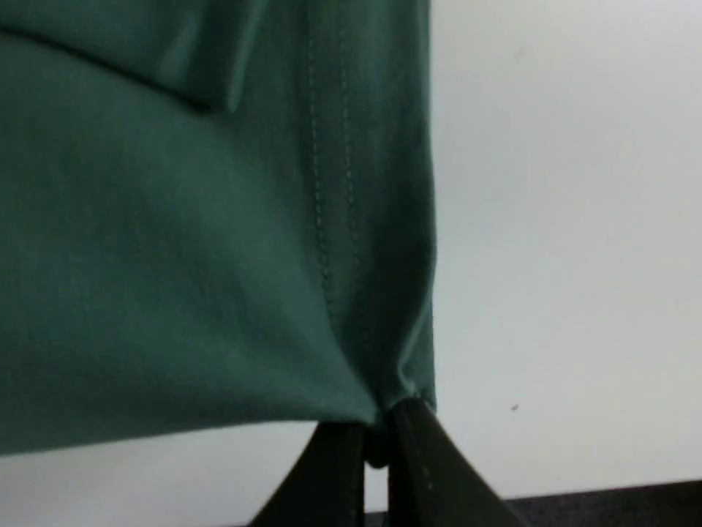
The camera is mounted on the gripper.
Operator: Who's closer to the camera, point [593, 189] or point [460, 32]?
Robot: Point [460, 32], I think.
Operator: How far is point [600, 304] to point [667, 331] in centimeters?
Robot: Close to 2.8 centimetres.
Operator: Can you tell how far point [600, 304] is from the camera in centimeters?
Robot: Somewhere near 19.3 centimetres.
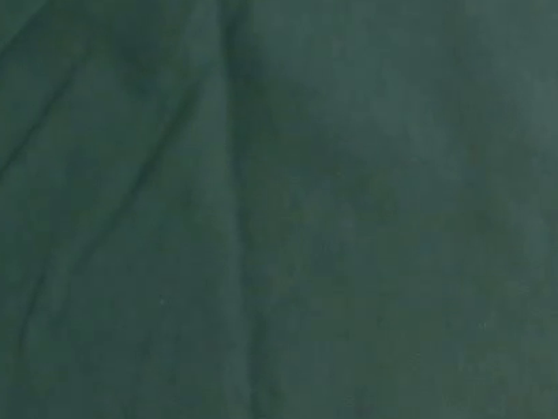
Operator: How far is point [38, 12] to point [341, 165] in centimeters?
Robot: Close to 8.5 centimetres.
Operator: Can you tell how far point [100, 330] is from the camera in centimeters?
Robot: Somewhere near 31.0 centimetres.
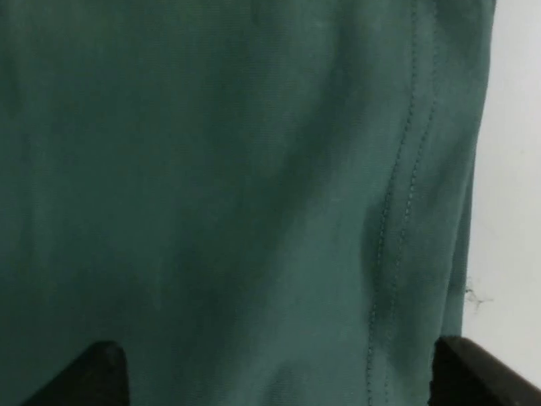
Operator: How far is point [344, 175] to point [201, 133] in centimeters?
Robot: Close to 4.9 centimetres.
Operator: Can you tell how far point [439, 289] is from the camera in centimeters?
Robot: Somewhere near 20.5 centimetres.
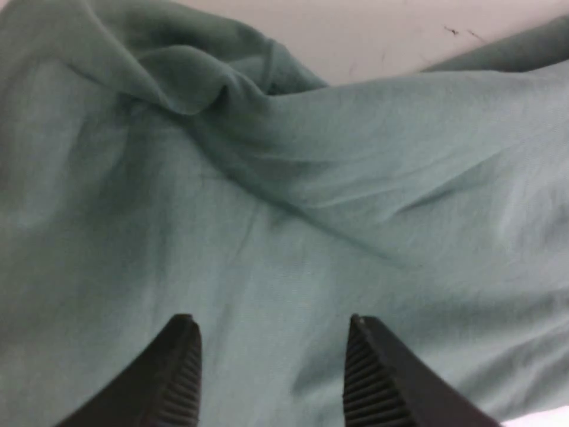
Operator: How far is point [275, 213] to point [188, 200] in centimeters?
Robot: Close to 3.3 centimetres.
Operator: Can you tell how far point [188, 200] is from the camera in centimeters?
Robot: Somewhere near 17.3 centimetres.
